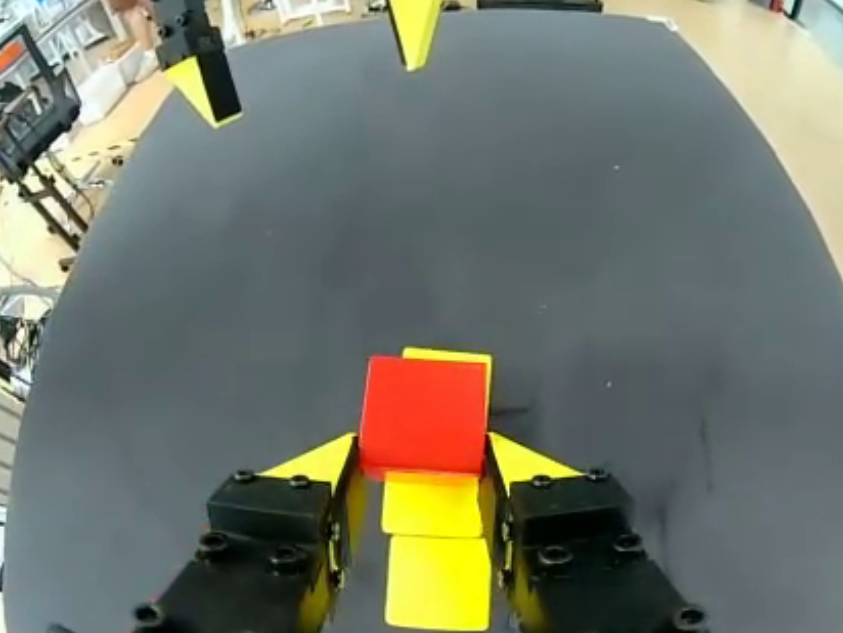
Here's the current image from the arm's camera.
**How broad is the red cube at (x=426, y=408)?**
3 centimeters.

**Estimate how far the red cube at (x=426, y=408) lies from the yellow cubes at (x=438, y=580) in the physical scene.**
6 centimeters.

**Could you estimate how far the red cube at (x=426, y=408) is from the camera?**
10 centimeters.

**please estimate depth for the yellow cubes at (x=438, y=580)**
10 centimeters.

